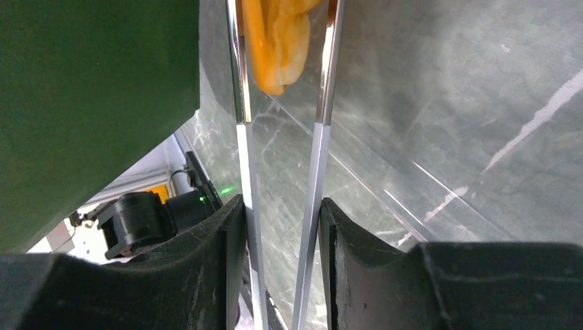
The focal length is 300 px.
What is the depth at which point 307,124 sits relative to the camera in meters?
0.21

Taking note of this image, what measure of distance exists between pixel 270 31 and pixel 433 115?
0.263 feet

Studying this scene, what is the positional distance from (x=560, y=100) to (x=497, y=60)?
24 mm

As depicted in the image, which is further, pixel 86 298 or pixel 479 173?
pixel 479 173

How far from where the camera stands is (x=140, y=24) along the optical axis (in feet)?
0.67

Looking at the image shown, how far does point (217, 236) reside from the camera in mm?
92

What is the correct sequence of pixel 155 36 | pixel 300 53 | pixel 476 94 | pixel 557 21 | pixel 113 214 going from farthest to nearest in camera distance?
pixel 113 214, pixel 155 36, pixel 300 53, pixel 476 94, pixel 557 21

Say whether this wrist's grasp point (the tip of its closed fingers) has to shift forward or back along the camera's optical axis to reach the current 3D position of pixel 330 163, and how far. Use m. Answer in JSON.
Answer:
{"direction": "forward", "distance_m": 0.054}

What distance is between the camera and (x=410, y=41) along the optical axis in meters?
0.13

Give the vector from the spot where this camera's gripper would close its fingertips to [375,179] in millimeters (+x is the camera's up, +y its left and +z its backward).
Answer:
(9, -51, -23)

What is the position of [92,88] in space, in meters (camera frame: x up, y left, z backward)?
(0.048, 0.130, -0.187)

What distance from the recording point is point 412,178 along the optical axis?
0.15 meters

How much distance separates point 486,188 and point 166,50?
0.800ft

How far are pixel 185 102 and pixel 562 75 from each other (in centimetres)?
30.6

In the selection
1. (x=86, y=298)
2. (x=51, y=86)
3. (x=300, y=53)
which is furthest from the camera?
(x=51, y=86)

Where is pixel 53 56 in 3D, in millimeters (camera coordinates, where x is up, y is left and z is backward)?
(57, 129, -156)

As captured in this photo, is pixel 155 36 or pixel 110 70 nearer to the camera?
pixel 110 70

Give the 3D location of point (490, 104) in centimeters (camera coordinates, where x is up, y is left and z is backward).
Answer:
(2.2, -7.3, -11.1)

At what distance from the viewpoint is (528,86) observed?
100 mm

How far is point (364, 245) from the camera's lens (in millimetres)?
81

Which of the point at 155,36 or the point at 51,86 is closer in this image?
the point at 51,86

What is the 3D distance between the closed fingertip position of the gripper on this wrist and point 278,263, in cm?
20.4

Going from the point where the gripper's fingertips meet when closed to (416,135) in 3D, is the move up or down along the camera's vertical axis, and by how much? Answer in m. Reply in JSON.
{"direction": "up", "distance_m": 0.032}

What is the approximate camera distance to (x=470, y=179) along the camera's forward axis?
0.411ft

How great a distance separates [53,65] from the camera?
0.16 metres

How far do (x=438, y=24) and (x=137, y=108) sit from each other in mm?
224
